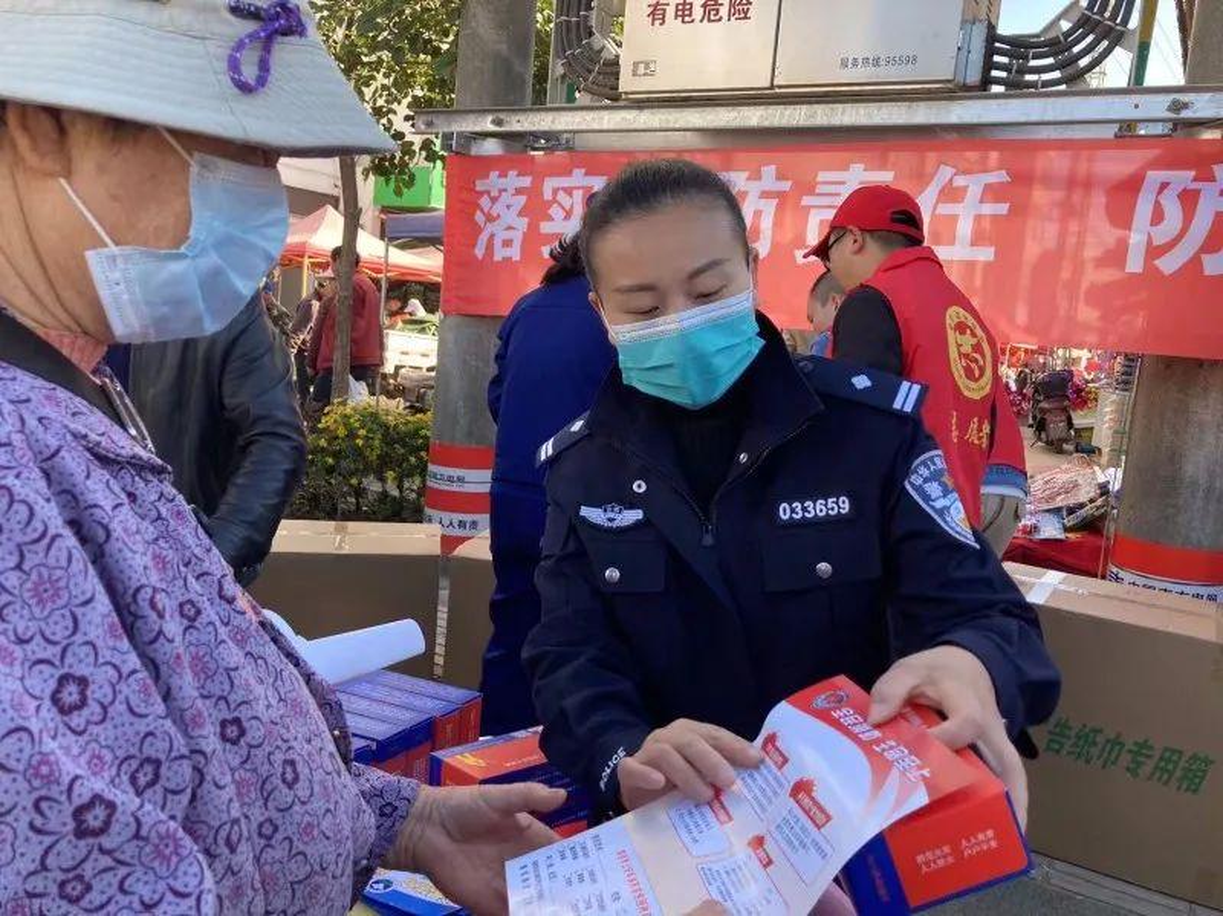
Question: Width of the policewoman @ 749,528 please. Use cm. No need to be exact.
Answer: 44 centimetres

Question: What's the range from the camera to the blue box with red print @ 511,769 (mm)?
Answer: 1791 millimetres

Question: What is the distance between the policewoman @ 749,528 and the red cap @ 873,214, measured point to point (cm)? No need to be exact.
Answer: 101 centimetres

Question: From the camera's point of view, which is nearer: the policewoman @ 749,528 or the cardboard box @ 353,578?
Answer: The policewoman

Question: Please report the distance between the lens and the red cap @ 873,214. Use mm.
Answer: 2411 millimetres

